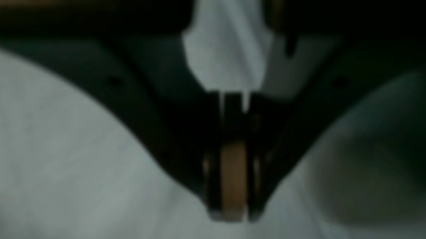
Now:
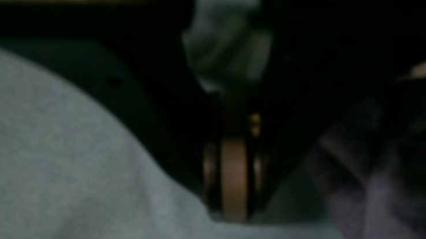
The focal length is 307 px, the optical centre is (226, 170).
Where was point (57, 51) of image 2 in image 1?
on the gripper
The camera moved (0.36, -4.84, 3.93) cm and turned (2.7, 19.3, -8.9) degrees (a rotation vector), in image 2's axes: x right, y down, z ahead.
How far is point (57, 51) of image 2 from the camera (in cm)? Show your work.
In image 1: it moves with the camera, so can't triangulate
Estimated depth ~ 4.6 cm
